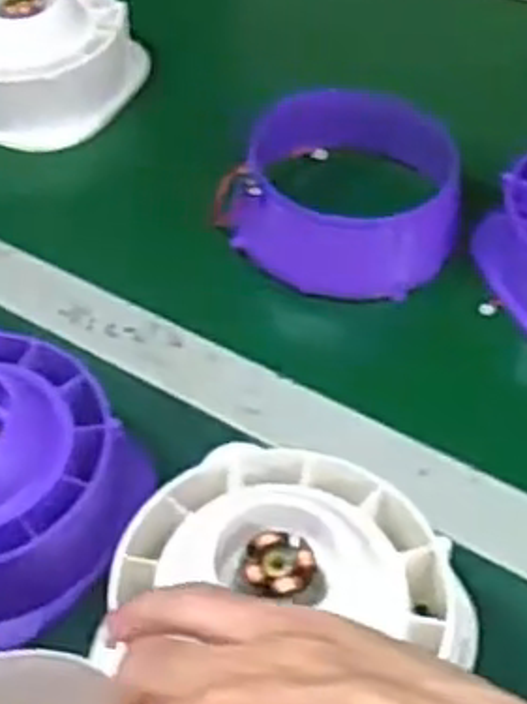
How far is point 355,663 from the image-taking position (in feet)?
0.896

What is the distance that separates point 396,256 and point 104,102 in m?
0.253

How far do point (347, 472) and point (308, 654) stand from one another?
0.206 metres

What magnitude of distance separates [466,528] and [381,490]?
0.068 metres

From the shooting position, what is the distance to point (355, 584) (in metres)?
0.439

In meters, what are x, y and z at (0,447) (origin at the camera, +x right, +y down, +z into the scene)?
(-0.112, 0.041, 0.479)

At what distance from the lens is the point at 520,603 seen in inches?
19.33

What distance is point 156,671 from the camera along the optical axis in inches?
11.35

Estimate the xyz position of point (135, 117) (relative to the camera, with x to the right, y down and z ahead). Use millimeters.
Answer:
(-116, -214, 1011)

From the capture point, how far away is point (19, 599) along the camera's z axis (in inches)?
19.18

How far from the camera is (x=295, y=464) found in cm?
48.6

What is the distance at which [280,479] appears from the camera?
486 mm

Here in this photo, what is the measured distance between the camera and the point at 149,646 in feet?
0.981

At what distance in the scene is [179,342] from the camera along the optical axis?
0.594 m

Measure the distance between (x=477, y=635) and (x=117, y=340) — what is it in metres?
0.232

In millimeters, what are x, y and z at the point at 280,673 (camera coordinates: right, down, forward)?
(3, 73, 270)
